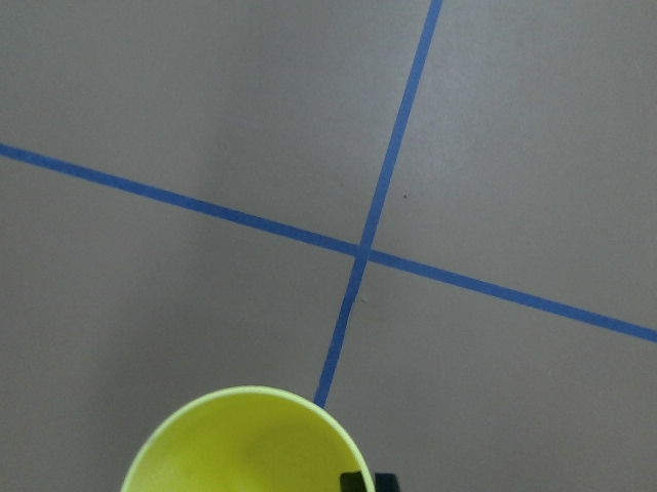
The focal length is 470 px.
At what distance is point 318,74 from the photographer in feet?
1.369

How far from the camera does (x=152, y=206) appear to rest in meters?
0.391

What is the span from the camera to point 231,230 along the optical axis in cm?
39.2

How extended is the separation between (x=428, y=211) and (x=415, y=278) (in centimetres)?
5.9

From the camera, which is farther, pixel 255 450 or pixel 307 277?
pixel 307 277

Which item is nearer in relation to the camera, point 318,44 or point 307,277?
point 307,277

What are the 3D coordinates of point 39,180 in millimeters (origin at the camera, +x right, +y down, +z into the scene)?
(-237, -52, 387)

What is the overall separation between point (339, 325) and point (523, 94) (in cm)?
26.5

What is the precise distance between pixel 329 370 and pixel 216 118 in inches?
9.14

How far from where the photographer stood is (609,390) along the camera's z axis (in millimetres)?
394

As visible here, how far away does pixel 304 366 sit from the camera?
0.380 m

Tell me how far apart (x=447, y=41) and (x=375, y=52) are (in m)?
0.067

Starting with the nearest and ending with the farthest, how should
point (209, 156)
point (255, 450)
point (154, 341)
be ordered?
point (255, 450)
point (154, 341)
point (209, 156)

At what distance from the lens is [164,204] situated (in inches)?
15.41

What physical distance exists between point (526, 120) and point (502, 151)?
3.7 centimetres

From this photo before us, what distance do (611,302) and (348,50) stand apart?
0.317 m

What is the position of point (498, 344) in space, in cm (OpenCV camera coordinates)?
(14.1, 8.4, 39.3)

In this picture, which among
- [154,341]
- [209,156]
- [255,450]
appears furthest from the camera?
[209,156]

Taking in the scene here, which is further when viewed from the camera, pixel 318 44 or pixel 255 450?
pixel 318 44

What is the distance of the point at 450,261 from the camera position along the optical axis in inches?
15.77

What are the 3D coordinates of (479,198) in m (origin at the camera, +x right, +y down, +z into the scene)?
(0.131, -0.040, 0.410)

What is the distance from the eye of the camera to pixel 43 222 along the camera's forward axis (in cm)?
38.3

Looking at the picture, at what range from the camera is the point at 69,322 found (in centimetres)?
37.3
